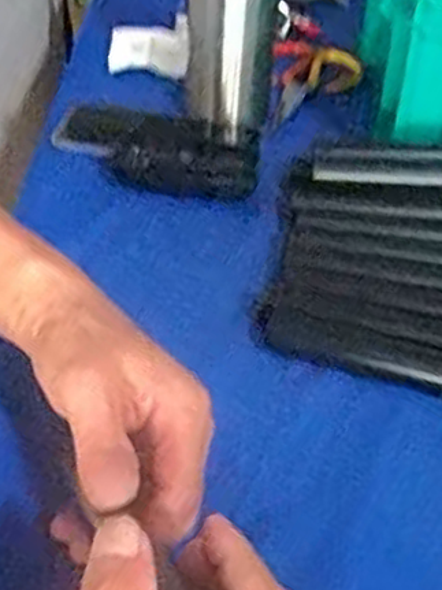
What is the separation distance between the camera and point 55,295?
1.368 feet

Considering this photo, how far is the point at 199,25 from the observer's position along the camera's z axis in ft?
2.420

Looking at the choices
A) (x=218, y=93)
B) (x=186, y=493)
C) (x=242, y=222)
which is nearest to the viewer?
(x=186, y=493)

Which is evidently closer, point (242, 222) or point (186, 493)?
point (186, 493)

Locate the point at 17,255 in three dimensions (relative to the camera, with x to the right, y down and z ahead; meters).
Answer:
(-0.097, -0.018, 0.426)

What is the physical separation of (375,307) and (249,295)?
0.266ft

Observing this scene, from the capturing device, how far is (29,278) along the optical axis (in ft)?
1.385

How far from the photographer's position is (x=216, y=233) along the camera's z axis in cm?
63.2

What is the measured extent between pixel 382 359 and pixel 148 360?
0.183 meters

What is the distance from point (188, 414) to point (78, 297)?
0.265ft

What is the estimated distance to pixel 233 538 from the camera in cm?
29.4

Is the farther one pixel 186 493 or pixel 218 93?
pixel 218 93

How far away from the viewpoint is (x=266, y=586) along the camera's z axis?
0.275 meters

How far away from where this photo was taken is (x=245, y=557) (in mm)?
286

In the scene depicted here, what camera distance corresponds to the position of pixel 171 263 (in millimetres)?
608

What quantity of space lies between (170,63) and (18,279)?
0.464m

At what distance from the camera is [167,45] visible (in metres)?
0.859

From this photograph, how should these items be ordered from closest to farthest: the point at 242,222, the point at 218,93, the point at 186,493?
the point at 186,493 → the point at 242,222 → the point at 218,93

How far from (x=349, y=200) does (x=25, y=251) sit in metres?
0.304

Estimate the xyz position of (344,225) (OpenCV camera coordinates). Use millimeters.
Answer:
(88, -49, 634)

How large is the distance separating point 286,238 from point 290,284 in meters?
0.053

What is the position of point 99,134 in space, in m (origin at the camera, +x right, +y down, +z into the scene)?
(-0.097, -0.126, 0.724)
